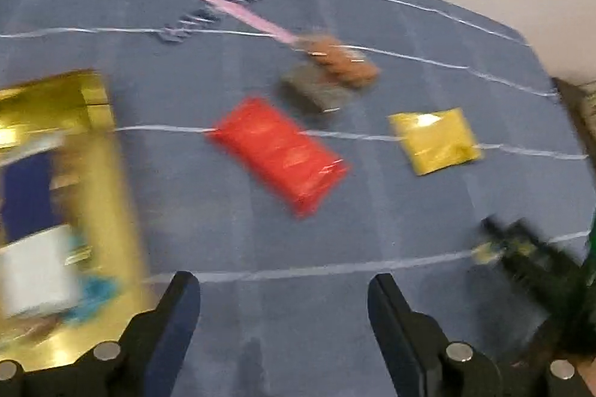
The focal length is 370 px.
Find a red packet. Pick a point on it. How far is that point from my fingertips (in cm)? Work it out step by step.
Where the fingertips would meet: at (281, 276), depth ≈ 13.1 cm
Red packet: at (253, 132), depth ≈ 30.3 cm
Forward = object depth − fingertip depth = 30.3 − 13.1 = 17.2 cm
Right of the fingertips ≈ -2.3 cm
Down from the fingertips ≈ -7.4 cm
Straight-line distance = √(forward² + right² + down²) = √(17.2² + (-2.3)² + (-7.4)²) = 18.9 cm
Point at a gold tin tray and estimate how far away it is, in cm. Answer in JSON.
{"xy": [11, 116], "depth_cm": 24.6}
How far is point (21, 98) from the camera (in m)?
0.236
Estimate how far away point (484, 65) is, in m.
0.480
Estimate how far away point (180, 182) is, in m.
0.281
